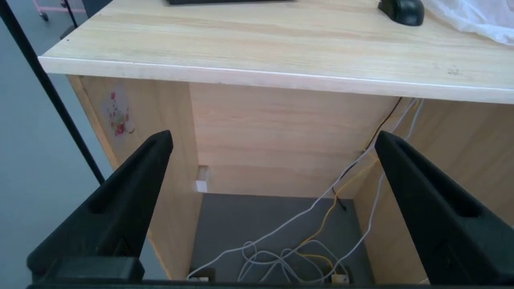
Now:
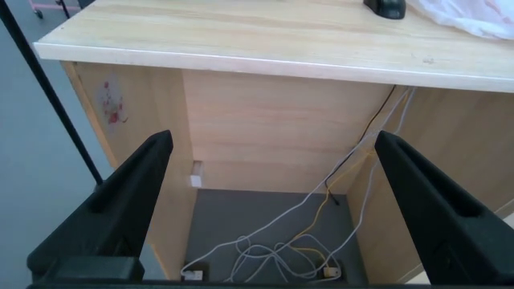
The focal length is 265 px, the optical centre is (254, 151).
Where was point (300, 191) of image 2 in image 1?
[308, 196]
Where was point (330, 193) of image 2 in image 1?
[338, 198]
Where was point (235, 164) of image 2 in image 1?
[241, 169]
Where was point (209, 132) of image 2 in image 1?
[215, 137]
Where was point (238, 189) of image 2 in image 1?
[244, 194]
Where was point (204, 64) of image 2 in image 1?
[215, 78]
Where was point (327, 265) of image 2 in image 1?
[335, 272]
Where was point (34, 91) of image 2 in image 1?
[40, 94]
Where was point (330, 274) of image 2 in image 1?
[338, 281]
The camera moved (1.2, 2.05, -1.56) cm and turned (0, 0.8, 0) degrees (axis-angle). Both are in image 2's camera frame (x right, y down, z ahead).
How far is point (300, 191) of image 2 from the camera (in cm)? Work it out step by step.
Match in image 1: (308, 196)
Lens distortion: small
Without the rotation = (308, 196) rotated by (0, -0.8, 0) degrees = (304, 196)
Parallax in y = 196 − 191 = 5 px, too small to triangulate
Depth by eye ≈ 130.1 cm
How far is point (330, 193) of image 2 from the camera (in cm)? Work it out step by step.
Match in image 1: (338, 198)
Lens distortion: small
Without the rotation = (338, 198) rotated by (0, -0.8, 0) degrees = (334, 198)
Parallax in y = 198 − 193 = 5 px, too small to triangulate
Depth by eye ≈ 130.0 cm
